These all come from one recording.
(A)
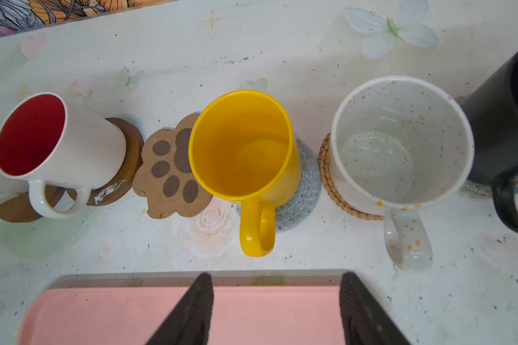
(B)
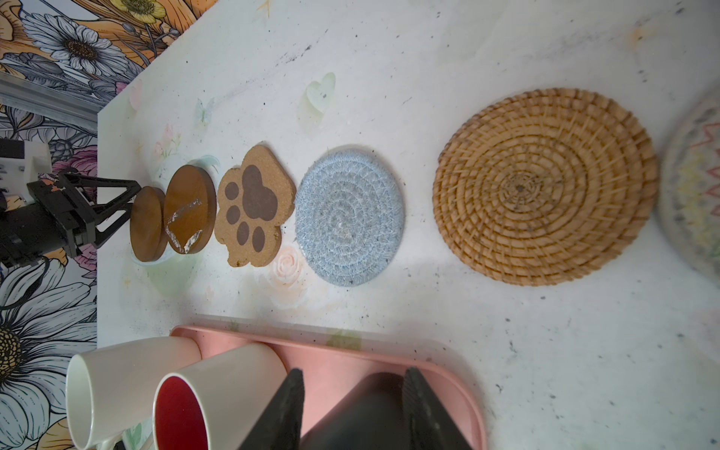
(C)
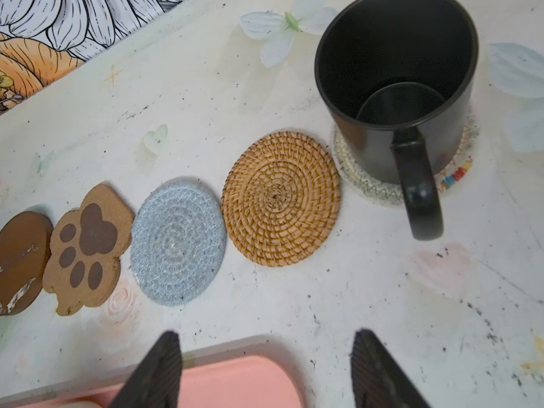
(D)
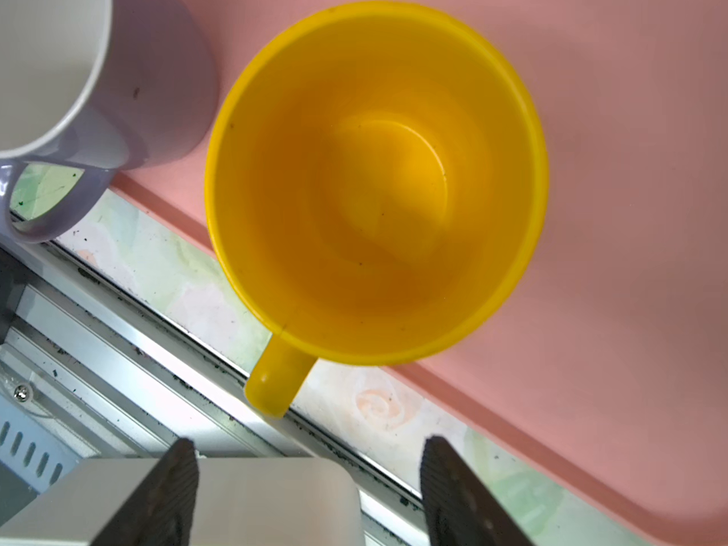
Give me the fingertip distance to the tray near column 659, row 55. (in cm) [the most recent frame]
20.1cm.

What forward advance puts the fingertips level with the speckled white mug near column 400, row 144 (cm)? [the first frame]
15.8cm.

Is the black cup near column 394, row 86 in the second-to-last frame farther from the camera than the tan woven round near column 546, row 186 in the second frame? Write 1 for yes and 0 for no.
1

